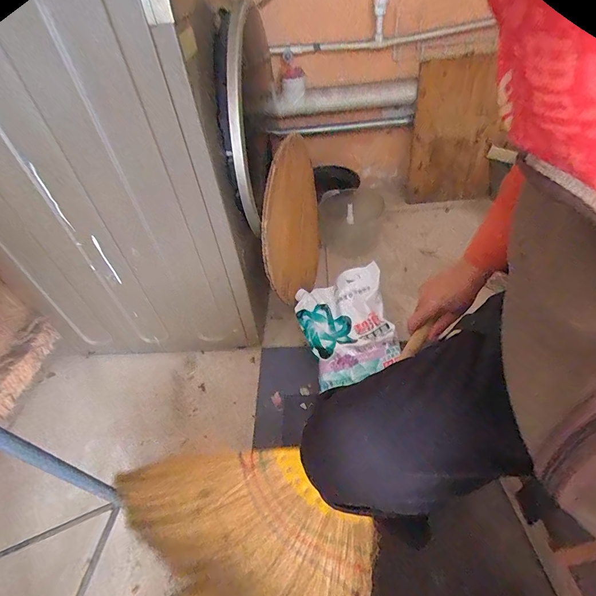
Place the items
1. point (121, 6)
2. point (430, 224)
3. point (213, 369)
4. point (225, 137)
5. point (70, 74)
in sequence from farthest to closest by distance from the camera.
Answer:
1. point (430, 224)
2. point (213, 369)
3. point (225, 137)
4. point (121, 6)
5. point (70, 74)

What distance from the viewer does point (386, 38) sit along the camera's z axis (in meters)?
1.116

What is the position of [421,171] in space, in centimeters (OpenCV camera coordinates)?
(45.0, -45.9, 130.0)

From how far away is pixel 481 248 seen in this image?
53.9cm

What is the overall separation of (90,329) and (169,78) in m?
0.696

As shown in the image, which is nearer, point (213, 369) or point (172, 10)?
point (172, 10)

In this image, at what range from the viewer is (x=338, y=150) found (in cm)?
131.3

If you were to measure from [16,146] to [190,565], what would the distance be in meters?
0.644

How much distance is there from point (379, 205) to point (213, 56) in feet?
3.033

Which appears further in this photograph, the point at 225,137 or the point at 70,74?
the point at 225,137

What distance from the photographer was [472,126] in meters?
1.227

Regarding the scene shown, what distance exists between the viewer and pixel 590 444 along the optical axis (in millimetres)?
209

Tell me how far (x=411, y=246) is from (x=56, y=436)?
117.8 centimetres

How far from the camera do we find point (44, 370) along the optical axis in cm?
98.8

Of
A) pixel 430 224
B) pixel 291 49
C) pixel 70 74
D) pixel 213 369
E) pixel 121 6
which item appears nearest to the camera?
pixel 70 74

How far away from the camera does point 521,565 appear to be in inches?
22.05

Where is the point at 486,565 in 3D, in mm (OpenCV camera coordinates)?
(318, 451, 577)

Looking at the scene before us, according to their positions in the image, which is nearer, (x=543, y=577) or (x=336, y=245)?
(x=543, y=577)

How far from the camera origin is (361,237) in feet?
4.239

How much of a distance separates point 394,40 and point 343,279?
80.6cm

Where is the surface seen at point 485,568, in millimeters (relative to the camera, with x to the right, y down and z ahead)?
(314, 455, 576)

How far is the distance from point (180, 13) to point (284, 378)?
2.376 ft

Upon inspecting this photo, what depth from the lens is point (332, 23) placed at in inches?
44.46
